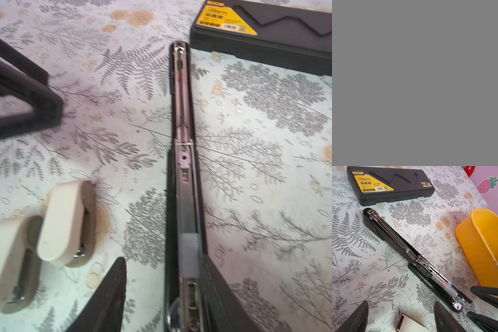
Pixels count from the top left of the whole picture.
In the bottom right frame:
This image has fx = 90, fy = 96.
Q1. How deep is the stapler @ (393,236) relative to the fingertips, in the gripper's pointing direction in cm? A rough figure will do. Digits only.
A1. 12

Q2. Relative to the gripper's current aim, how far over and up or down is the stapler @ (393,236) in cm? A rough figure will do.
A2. left by 1, up by 3

